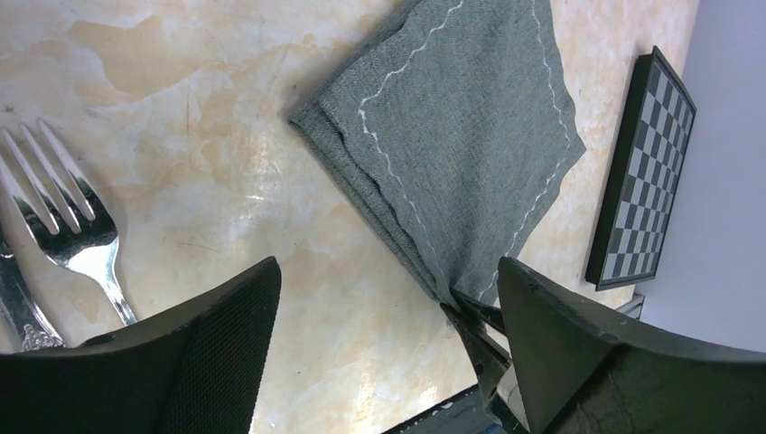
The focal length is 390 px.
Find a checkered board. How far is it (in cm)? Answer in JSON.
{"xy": [660, 110], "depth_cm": 54.4}
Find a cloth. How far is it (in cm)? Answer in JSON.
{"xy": [434, 124], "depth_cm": 26.7}
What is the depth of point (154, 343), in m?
0.071
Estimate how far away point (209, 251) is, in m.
0.187
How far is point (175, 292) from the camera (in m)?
0.181
